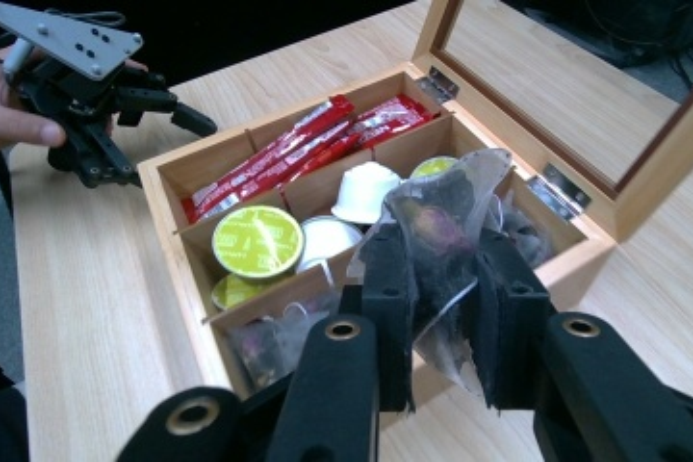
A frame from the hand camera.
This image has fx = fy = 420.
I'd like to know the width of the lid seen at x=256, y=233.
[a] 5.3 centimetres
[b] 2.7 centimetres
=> [a]
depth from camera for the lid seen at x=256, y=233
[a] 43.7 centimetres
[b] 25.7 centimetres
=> [b]
